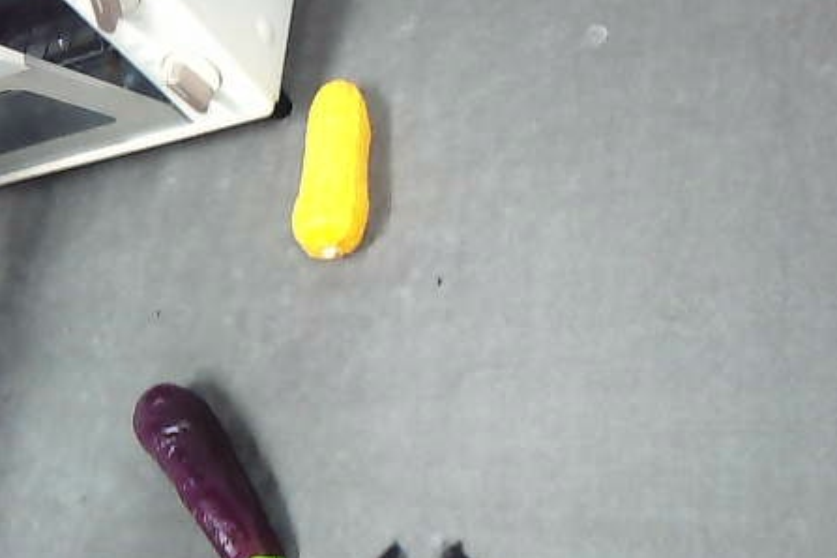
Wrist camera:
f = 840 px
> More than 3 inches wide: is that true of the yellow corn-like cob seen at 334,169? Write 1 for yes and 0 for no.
0
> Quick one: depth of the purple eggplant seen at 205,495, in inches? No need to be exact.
Looks like 19 inches.
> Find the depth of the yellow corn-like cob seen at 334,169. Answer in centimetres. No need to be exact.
52 centimetres or so.
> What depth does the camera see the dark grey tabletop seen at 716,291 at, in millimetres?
Roughly 436 millimetres from the viewpoint.
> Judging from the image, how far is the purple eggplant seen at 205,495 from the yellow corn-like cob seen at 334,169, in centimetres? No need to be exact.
Best guess: 21 centimetres.
